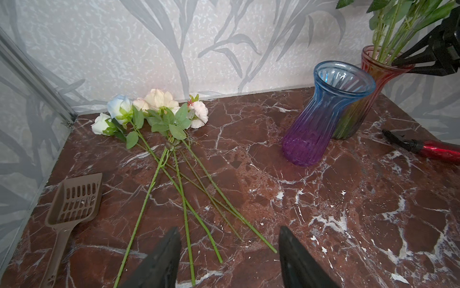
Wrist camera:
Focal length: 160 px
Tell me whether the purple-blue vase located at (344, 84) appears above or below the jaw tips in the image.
above
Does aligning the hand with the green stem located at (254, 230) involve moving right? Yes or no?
yes
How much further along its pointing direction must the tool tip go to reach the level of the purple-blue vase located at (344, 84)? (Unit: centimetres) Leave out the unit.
26.7
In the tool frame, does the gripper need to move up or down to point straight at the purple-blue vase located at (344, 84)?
up
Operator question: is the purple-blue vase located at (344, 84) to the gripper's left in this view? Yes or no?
no
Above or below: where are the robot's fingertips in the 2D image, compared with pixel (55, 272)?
above
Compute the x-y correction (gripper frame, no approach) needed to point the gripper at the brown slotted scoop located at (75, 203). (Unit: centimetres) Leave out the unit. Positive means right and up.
[-34.2, -18.7]
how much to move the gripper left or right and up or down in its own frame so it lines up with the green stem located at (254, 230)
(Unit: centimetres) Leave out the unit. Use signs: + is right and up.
[5.6, -21.4]
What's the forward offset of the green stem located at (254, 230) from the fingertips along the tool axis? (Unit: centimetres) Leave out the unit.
16.2
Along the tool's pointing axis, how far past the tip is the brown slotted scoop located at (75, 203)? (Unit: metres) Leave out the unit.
0.210
